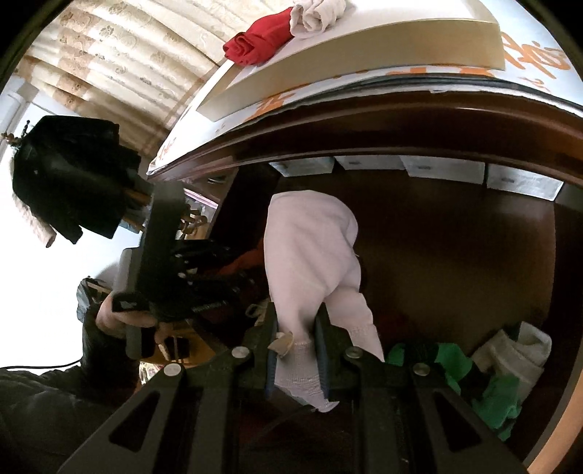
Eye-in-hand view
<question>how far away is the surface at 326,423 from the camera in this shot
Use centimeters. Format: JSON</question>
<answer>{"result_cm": 11.8}</answer>
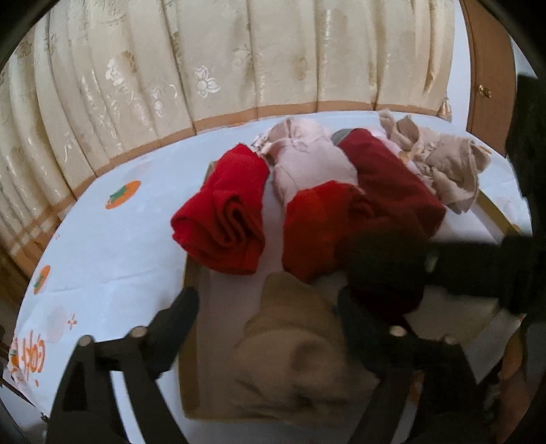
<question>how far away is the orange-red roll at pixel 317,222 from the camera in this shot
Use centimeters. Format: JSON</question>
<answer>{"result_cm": 12.3}</answer>
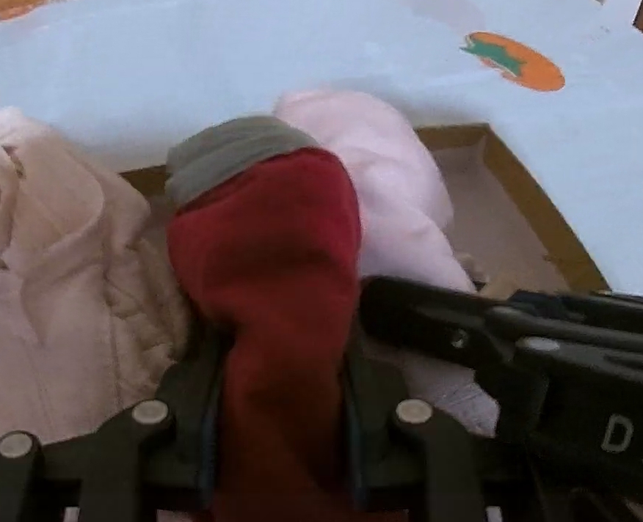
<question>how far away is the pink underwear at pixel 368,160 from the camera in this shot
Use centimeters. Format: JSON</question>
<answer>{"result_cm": 14.1}</answer>
